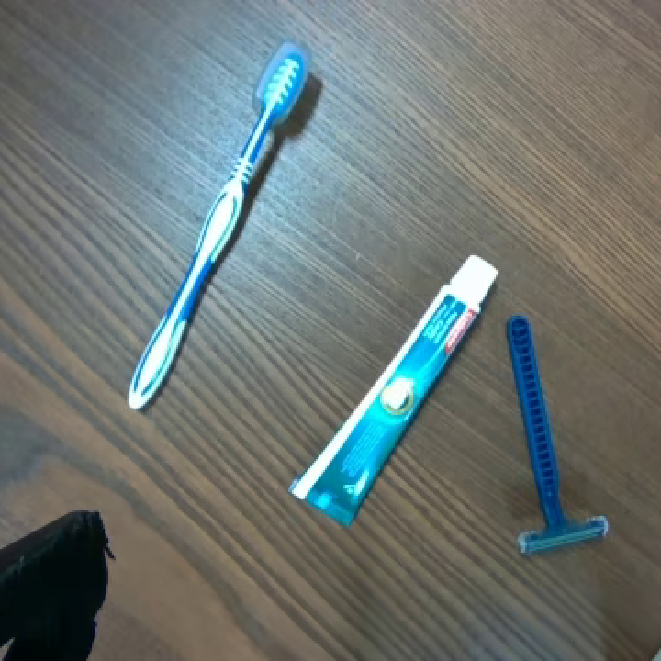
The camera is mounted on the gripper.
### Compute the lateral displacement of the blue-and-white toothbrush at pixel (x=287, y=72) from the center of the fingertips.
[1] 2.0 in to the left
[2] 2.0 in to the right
1

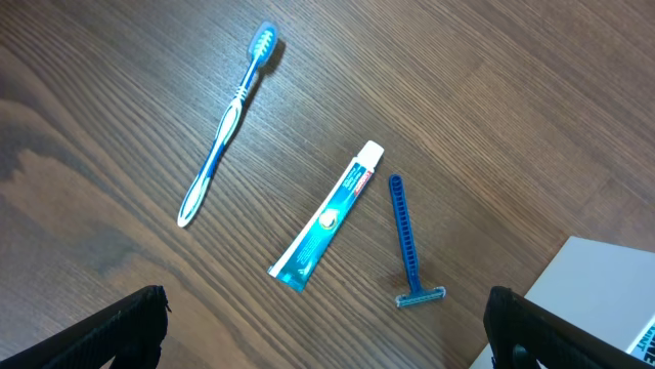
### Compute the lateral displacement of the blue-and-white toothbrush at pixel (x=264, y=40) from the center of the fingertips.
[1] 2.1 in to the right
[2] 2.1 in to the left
2

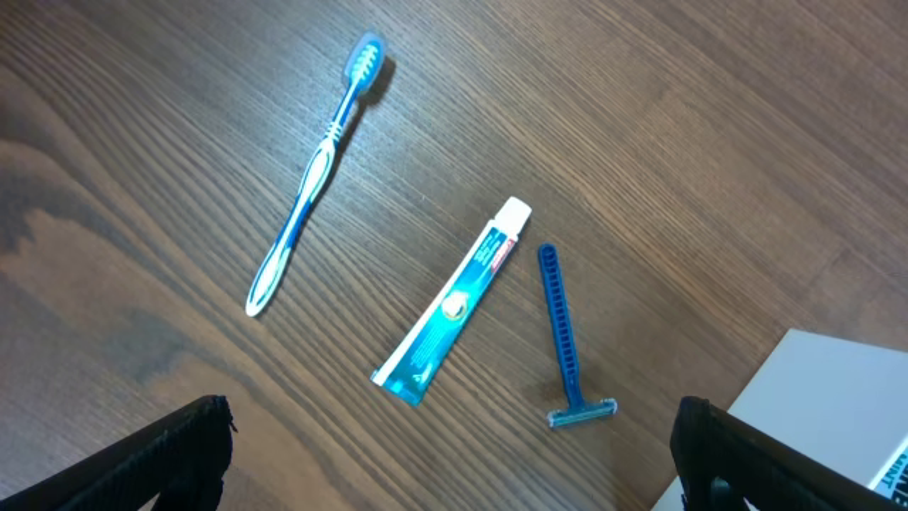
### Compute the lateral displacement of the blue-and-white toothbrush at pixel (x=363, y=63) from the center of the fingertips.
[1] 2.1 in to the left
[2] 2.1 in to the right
1

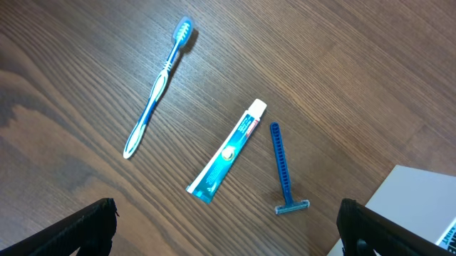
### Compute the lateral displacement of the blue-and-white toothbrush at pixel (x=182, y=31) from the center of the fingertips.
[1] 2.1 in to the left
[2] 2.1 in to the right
1

